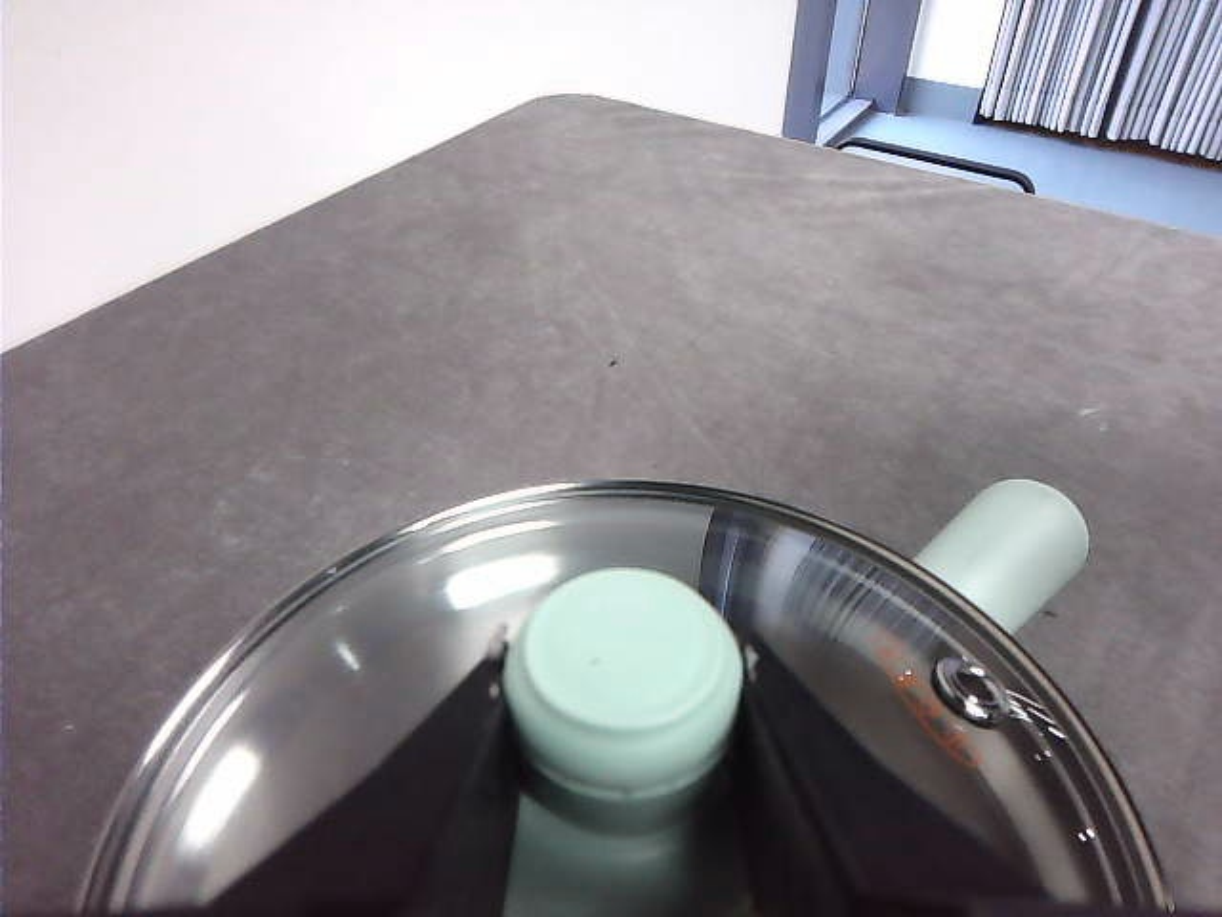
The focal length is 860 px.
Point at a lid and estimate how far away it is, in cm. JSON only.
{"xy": [325, 686], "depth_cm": 16.4}
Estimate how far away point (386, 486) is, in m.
0.406
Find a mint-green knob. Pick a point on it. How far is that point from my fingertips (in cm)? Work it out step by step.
Where the fingertips would meet: at (624, 634), depth ≈ 13.3 cm
Mint-green knob: at (621, 667), depth ≈ 10.6 cm
Ahead = object depth - fingertip depth = 10.6 - 13.3 = -2.7 cm
Right of the fingertips ≈ 0.0 cm
Down from the fingertips ≈ -0.1 cm
Total distance = sqrt(ahead^2 + right^2 + down^2) = sqrt((-2.7)^2 + 0.0^2 + (-0.1)^2) = 2.7 cm
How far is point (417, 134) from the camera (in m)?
0.697
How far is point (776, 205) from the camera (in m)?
0.653
